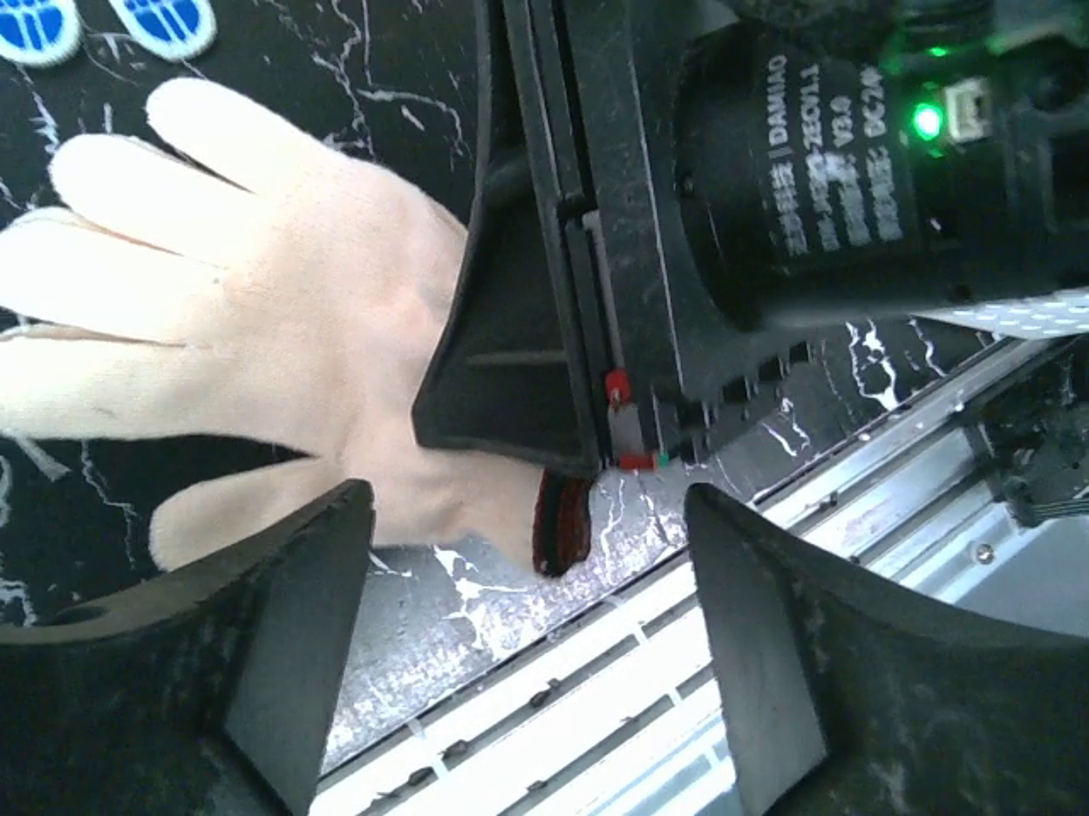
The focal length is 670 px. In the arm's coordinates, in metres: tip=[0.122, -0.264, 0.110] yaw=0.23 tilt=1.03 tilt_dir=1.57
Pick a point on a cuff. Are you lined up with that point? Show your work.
Cuff: pixel (562, 522)
Going straight down, the gripper lands at: (455, 496)
Gap right in the picture ≈ 0.012 m
Gap up in the picture ≈ -0.006 m
Picture right, in the arm's axes = (cos(yaw), sin(yaw)) = (cos(0.23), sin(0.23)) = (0.974, 0.228)
Picture up, in the arm's axes = (-sin(yaw), cos(yaw)) = (-0.228, 0.974)
Move = gap right × picture right + gap up × picture up = 0.012 × (0.974, 0.228) + (-0.006) × (-0.228, 0.974) = (0.013, -0.003) m
Goal = tip + move = (0.122, -0.264) + (0.013, -0.003) = (0.135, -0.267) m
Distance to move = √(0.013² + (-0.003)²) = 0.013 m
Lined up (within 0.02 m)? 0.013 < 0.02, so yes
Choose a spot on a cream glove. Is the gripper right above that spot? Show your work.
Cream glove: pixel (266, 305)
Going straight down, the gripper lands at: (455, 496)
Gap right in the picture ≈ -0.059 m
Gap up in the picture ≈ 0.063 m
Picture right, in the arm's axes = (cos(yaw), sin(yaw)) = (cos(0.23), sin(0.23)) = (0.974, 0.228)
Picture up, in the arm's axes = (-sin(yaw), cos(yaw)) = (-0.228, 0.974)
Move = gap right × picture right + gap up × picture up = -0.059 × (0.974, 0.228) + 0.063 × (-0.228, 0.974) = (-0.072, 0.048) m
Goal = tip + move = (0.122, -0.264) + (-0.072, 0.048) = (0.050, -0.216) m
Distance to move = √((-0.072)² + 0.048²) = 0.087 m
Lined up (within 0.02 m)? 0.087 ≥ 0.02, so no
